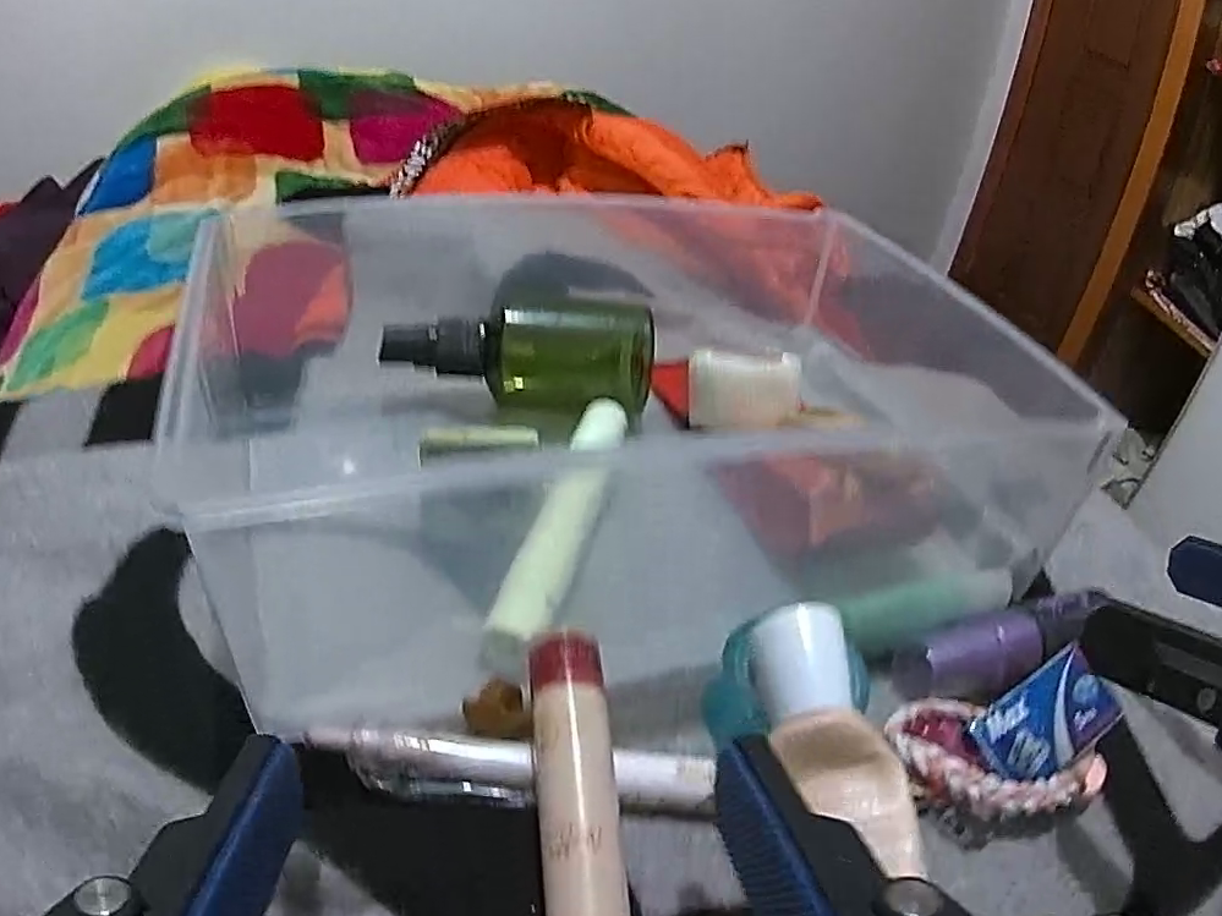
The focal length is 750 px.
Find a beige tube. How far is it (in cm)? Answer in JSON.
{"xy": [585, 888], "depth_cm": 12.2}
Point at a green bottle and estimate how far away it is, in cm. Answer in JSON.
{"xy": [544, 352], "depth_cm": 25.0}
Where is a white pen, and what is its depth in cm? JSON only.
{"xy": [653, 783], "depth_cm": 15.2}
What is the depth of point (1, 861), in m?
0.126
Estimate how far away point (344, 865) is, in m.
0.139
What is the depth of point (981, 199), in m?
1.869
